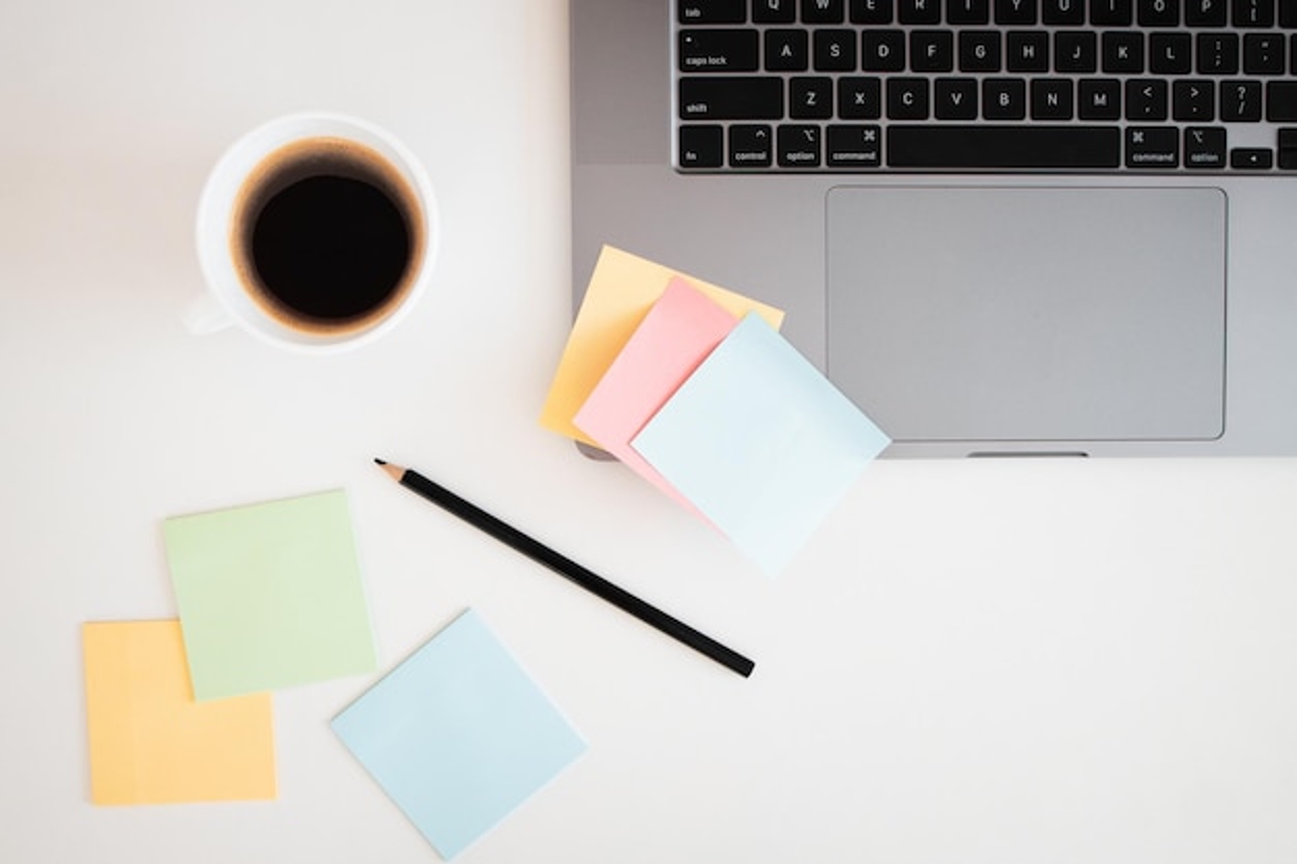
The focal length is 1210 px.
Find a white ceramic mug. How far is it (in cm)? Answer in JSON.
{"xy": [264, 197], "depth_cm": 44.6}
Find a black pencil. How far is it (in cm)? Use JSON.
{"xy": [566, 568], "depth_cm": 48.8}
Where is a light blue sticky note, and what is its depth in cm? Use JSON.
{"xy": [761, 444], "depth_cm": 48.2}
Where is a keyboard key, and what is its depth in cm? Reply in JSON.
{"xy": [1003, 148], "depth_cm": 47.3}
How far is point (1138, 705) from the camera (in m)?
0.506
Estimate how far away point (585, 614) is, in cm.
49.4
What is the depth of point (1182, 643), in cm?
50.6
